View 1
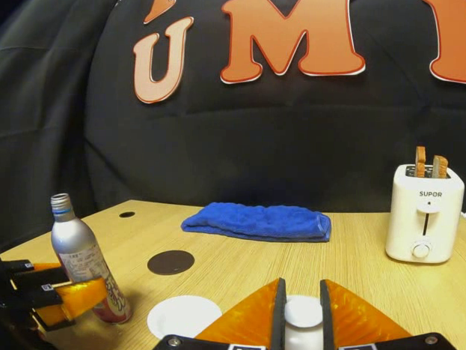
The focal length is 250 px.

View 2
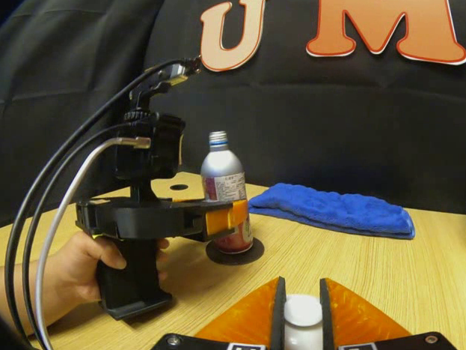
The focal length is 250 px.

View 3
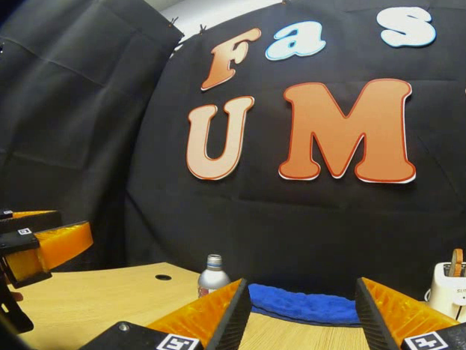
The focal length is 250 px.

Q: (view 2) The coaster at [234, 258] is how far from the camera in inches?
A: 14.9
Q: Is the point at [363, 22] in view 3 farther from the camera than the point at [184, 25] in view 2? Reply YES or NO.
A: NO.
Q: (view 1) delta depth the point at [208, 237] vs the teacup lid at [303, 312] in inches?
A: 19.1
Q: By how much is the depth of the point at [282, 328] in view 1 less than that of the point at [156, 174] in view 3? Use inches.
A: 38.4
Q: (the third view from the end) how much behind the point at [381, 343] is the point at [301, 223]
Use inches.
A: 19.0
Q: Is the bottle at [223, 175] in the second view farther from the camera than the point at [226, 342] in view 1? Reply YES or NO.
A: YES.
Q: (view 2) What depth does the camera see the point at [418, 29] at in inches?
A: 12.3
